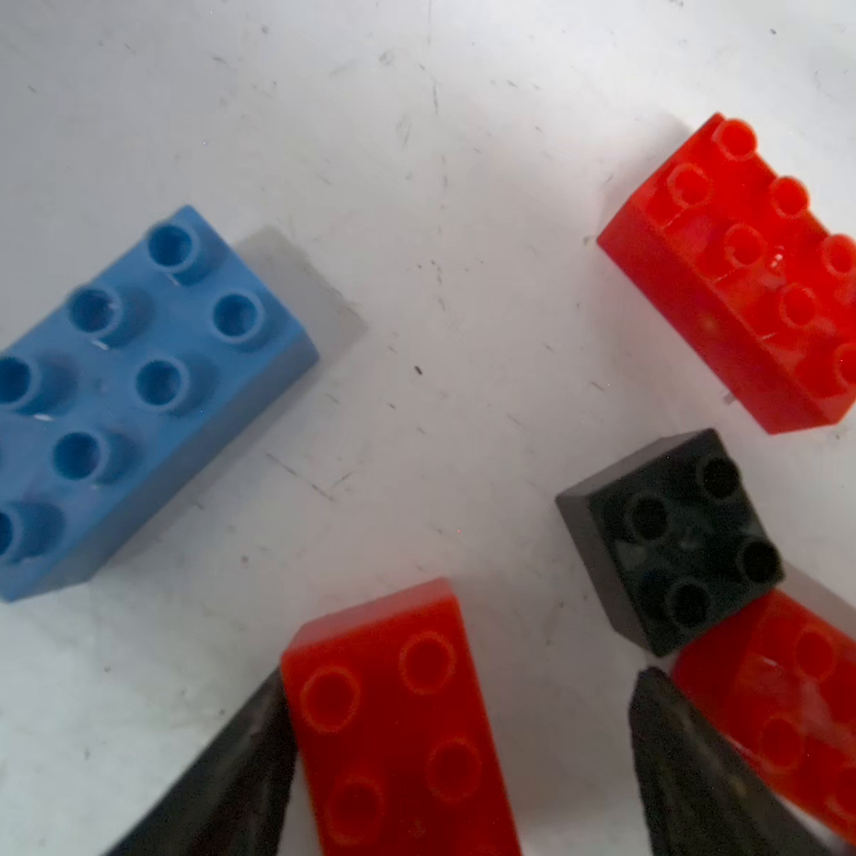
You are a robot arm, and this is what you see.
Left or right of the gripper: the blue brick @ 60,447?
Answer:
Easy: left.
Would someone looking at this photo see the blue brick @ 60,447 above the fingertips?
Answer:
Yes.
